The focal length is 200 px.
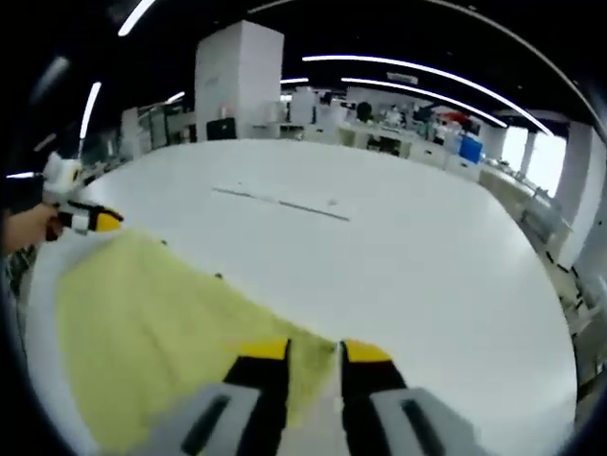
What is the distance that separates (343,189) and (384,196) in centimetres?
7.9

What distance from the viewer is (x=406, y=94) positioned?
4874 millimetres

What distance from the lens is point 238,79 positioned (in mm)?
2011

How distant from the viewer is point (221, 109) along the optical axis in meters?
2.238

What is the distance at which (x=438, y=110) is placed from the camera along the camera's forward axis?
454.4 cm

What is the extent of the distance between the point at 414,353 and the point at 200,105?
11.256 ft

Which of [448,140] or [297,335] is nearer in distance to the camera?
[297,335]

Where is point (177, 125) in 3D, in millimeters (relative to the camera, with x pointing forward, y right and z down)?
(4593, -3737, -3138)

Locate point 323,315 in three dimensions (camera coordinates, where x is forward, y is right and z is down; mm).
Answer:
(152, 16, 70)

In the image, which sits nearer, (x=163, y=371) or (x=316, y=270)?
(x=163, y=371)

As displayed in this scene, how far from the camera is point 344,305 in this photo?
160 millimetres

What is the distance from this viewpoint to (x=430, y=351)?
114 millimetres

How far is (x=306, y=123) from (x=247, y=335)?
94.55 inches

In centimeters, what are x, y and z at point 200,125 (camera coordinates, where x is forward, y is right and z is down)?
(253.6, -158.1, -161.3)

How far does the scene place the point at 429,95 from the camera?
14.671 ft

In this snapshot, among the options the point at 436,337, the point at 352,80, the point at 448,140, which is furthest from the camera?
the point at 352,80

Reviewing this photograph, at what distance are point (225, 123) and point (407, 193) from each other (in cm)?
254.2

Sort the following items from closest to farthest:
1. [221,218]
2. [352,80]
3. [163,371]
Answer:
[163,371]
[221,218]
[352,80]

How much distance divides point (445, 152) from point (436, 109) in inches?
198.97

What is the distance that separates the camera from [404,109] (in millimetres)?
5104

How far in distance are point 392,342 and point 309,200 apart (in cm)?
25.3

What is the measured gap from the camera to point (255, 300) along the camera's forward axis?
163 mm

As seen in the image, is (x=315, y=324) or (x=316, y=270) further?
(x=316, y=270)
